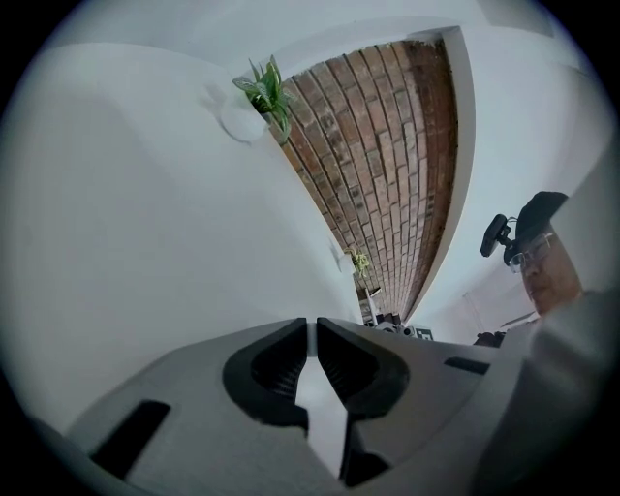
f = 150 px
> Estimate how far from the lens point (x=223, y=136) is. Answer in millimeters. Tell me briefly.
125 mm.
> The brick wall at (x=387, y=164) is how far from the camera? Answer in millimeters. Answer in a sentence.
That's 524 mm.
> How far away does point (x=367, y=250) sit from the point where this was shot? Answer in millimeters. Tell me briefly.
Somewhere near 960 mm.
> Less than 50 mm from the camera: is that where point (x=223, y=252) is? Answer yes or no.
No.
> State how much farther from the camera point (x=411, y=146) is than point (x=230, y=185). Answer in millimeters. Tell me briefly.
339 mm more distance.
